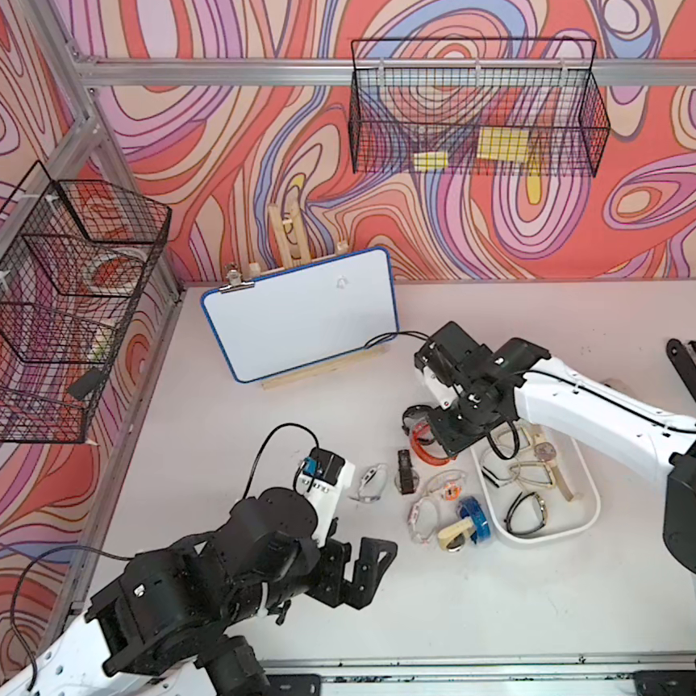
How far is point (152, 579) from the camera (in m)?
0.470
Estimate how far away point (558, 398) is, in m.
0.594
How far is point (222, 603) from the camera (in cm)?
48.9
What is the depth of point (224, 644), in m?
0.677
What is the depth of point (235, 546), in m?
0.488
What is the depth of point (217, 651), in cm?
66.6
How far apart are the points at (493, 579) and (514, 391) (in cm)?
37.9
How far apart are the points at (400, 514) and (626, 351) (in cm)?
52.6
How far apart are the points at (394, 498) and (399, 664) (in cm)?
23.3
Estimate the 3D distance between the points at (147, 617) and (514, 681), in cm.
52.0
